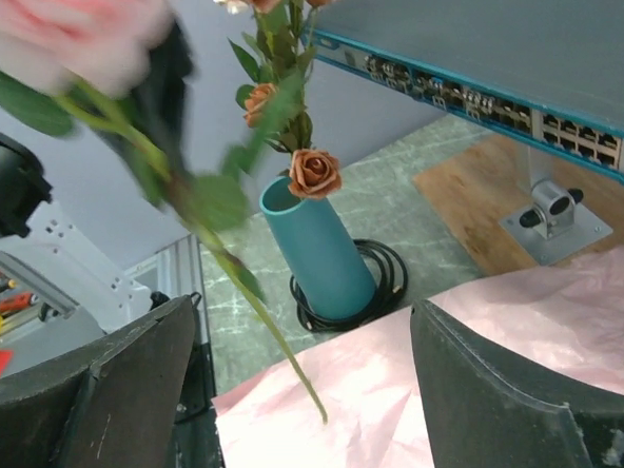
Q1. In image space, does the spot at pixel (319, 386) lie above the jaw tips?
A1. No.

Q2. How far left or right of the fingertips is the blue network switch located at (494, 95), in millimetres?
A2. About 138 mm right.

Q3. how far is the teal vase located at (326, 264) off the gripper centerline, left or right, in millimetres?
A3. For the teal vase located at (326, 264): 16 mm right.

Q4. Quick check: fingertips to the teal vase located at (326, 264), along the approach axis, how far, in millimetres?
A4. 273 mm forward.

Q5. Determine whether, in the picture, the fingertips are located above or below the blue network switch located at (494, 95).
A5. In the picture, the fingertips are below the blue network switch located at (494, 95).

